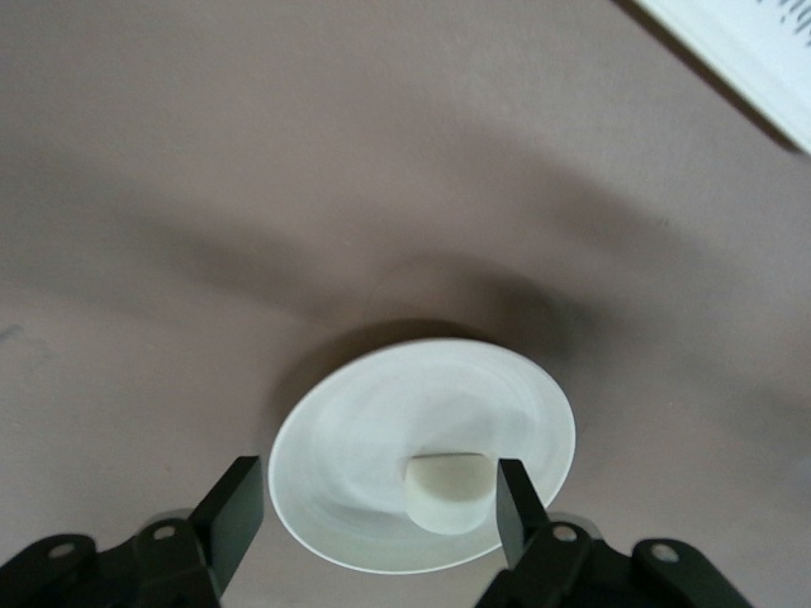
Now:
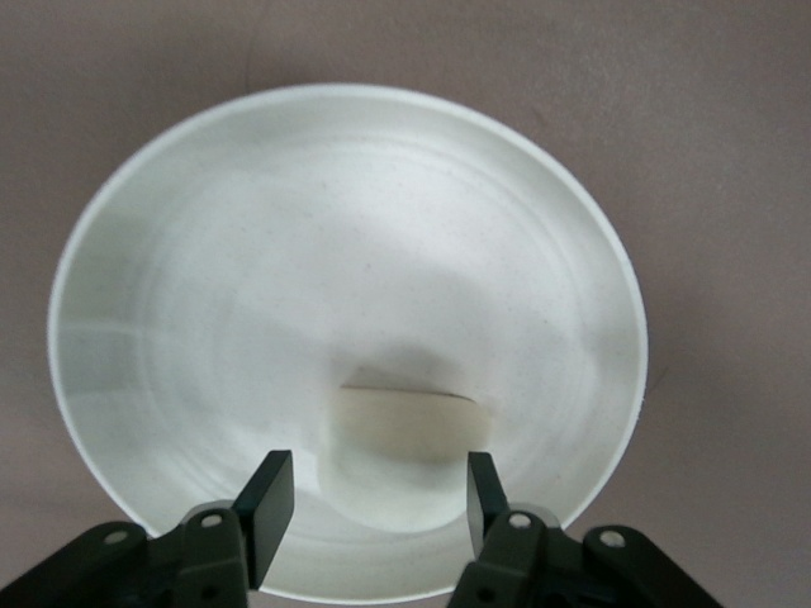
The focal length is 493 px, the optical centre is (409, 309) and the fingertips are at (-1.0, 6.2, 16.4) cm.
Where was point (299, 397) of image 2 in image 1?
[388, 465]
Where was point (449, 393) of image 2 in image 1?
[470, 453]
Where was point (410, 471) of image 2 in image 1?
[452, 497]
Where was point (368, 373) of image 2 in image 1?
[427, 449]
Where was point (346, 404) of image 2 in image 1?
[415, 466]
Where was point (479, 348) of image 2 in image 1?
[486, 430]
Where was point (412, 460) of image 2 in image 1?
[452, 491]
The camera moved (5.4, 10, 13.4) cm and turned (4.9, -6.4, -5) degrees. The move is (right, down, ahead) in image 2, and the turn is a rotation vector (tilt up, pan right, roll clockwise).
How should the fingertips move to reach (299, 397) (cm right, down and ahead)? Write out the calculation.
Same point in image 1: (388, 465)
Lens distortion: small
With the camera's turn undone = (388, 465) rotated by (-4.9, 6.4, 5) degrees = (427, 513)
Shift in x = 427 - 299 = 128 px
Pixels from centre = 427 - 409 = 18 px
Depth = (focal length * move right - pixels from centre * move ahead) / shift = (493 * 5.4 - 18 * 13.4) / 128 = (2662.2 - 241.2) / 128 = 2421 / 128 = 18.9 cm
Right of the camera = (x - centre x) * depth / focal length = (299 - 409) * 18.9 / 493 = -4.2 cm
Down from the camera = (y - centre y) * depth / focal length = (397 - 309) * 18.9 / 493 = 3.4 cm
From the fingertips = (right, down, depth) - fingertips = (-4.2, 3.4, 18.9) - (-1.0, 6.2, 16.4) = (-3.2, -2.8, 2.5) cm
Between the fingers? no
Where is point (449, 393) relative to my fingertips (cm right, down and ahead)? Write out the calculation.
Same point in image 1: (470, 453)
Lens distortion: small
With the camera's turn undone = (470, 453) rotated by (-4.9, 6.4, 5) degrees = (514, 511)
Shift in y = 511 - 393 = 118 px
Pixels from centre = 511 - 309 = 202 px
Depth = (focal length * move down - pixels from centre * move ahead) / shift = (493 * 10 - 202 * 13.4) / 118 = (4930 - 2706.8) / 118 = 2223.2 / 118 = 18.8 cm
Right of the camera = (x - centre x) * depth / focal length = (449 - 409) * 18.8 / 493 = 1.5 cm
Down from the camera = (y - centre y) * depth / focal length = (393 - 309) * 18.8 / 493 = 3.2 cm
From the fingertips = (right, down, depth) - fingertips = (1.5, 3.2, 18.8) - (-1.0, 6.2, 16.4) = (2.5, -3.0, 2.4) cm
Between the fingers? no
